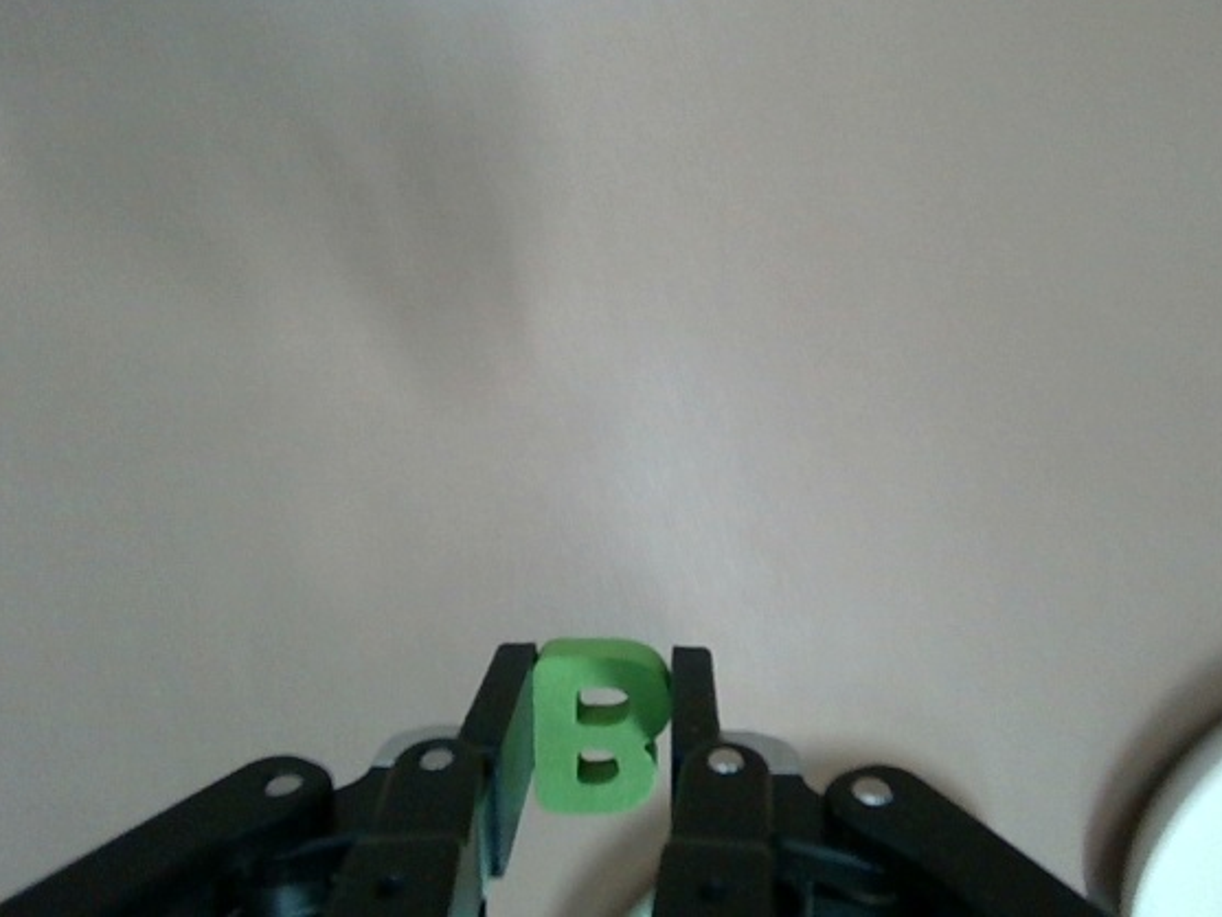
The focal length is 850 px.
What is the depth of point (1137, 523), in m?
0.318
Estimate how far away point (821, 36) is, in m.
0.246
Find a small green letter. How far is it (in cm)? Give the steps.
Location: (608, 768)
Edge pixels: (602, 641), (602, 812)
Size in the image = 812 - 641 = 171 px
Physical size ≈ 3.1 cm
Depth = focal length · physical size / size in the image = 850 · 3.1 / 171 = 15.4 cm
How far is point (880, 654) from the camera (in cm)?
31.3
